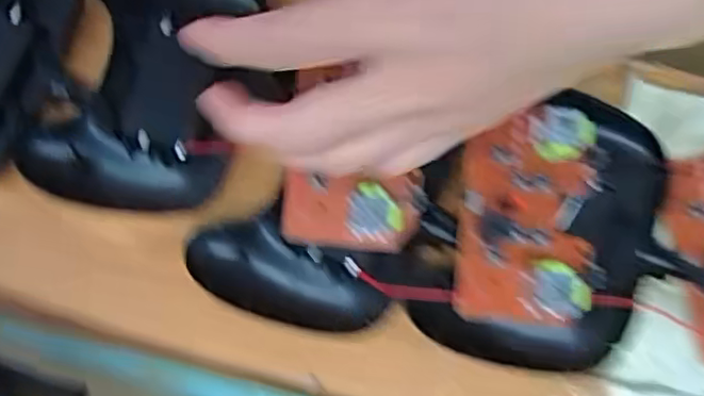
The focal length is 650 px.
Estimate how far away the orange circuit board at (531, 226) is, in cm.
26.7
